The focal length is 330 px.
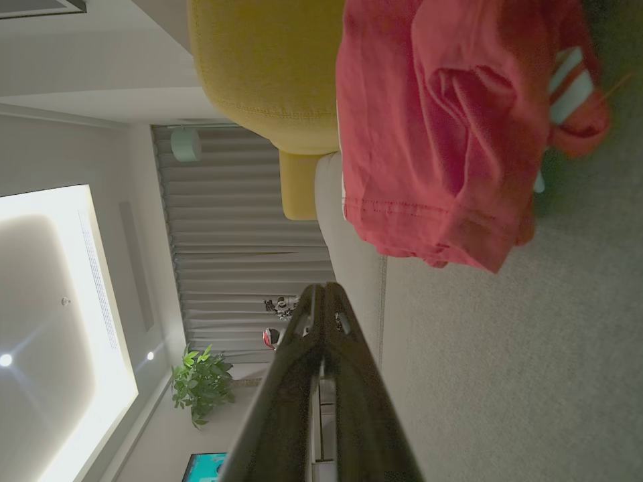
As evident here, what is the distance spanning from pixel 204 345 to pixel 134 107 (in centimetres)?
305.1

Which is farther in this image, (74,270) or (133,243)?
(133,243)

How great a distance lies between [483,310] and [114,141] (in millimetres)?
4039

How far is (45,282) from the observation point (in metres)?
2.44

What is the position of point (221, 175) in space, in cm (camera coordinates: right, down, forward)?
(-114.4, -74.8, 383.1)

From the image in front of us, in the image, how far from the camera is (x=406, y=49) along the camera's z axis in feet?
0.50

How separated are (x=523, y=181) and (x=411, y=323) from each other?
0.751ft

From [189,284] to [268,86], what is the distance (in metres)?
3.98

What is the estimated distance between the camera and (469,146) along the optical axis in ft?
0.43

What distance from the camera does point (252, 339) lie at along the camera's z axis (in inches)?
170.27

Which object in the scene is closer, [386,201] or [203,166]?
[386,201]

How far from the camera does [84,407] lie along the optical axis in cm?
273.2

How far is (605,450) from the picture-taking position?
12.5 cm

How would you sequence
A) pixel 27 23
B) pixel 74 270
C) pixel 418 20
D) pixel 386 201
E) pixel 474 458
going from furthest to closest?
pixel 74 270 > pixel 27 23 > pixel 474 458 > pixel 386 201 > pixel 418 20

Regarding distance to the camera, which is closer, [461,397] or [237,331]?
[461,397]

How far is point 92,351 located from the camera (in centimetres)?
292.0

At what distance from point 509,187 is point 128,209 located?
4.18 meters

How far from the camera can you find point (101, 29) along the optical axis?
1.68m

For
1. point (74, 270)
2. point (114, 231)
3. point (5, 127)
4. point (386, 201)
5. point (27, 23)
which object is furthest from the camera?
point (114, 231)

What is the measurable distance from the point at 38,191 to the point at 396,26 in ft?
10.17

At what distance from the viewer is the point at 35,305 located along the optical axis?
2329 millimetres

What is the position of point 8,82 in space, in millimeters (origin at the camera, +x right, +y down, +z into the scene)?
(-1657, -842, 1726)

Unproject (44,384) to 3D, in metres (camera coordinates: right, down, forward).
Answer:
(-2.100, 1.084, 2.344)
